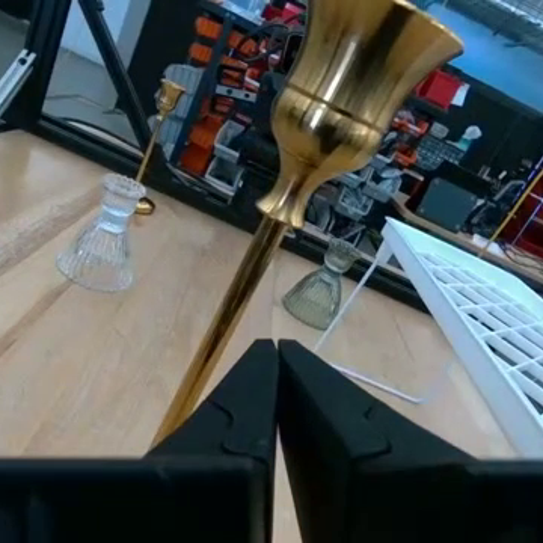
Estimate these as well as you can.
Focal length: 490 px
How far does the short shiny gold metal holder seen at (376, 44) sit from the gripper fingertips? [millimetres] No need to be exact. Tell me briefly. Close to 67 mm.
